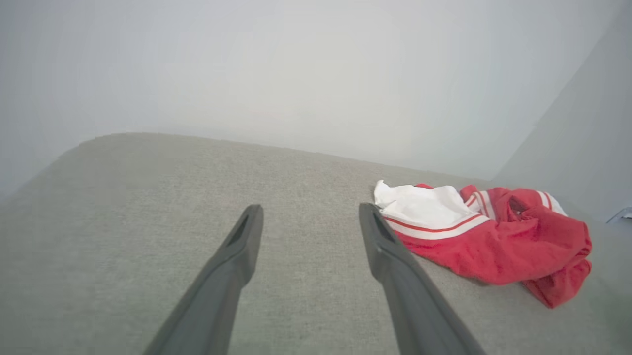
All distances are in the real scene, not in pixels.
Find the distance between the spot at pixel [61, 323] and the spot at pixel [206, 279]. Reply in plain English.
It comes to 19.7 centimeters.

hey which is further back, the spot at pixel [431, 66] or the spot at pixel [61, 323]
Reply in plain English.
The spot at pixel [431, 66] is further.

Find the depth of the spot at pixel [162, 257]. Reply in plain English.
Approximately 21.9 centimeters.

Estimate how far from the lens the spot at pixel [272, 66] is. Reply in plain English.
Maybe 49.2 centimeters.

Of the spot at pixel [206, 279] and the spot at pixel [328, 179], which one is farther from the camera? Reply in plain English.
The farther one is the spot at pixel [328, 179].

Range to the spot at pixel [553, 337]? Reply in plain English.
The spot at pixel [553, 337] sits about 24.0 centimeters away.

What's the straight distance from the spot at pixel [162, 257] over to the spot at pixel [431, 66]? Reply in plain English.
They're about 60.7 centimeters apart.

